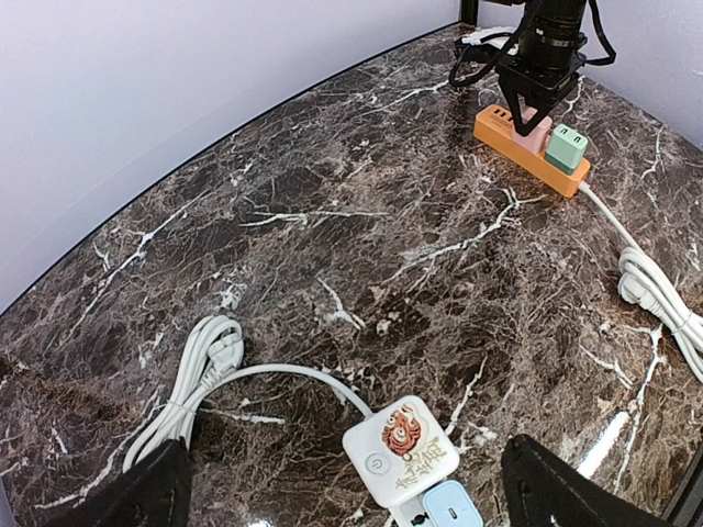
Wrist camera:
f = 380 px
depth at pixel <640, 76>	49.3 cm
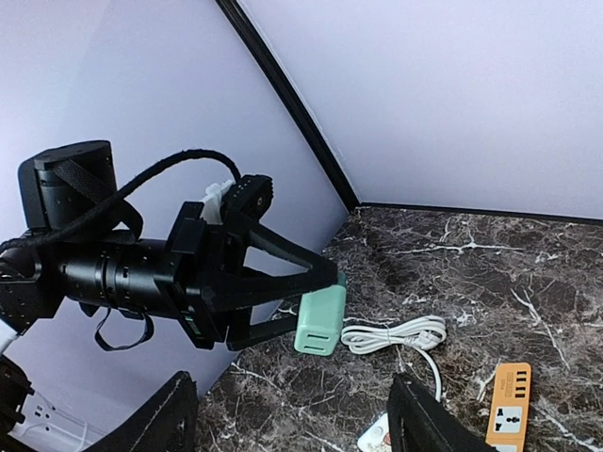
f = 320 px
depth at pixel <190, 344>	65.0 cm
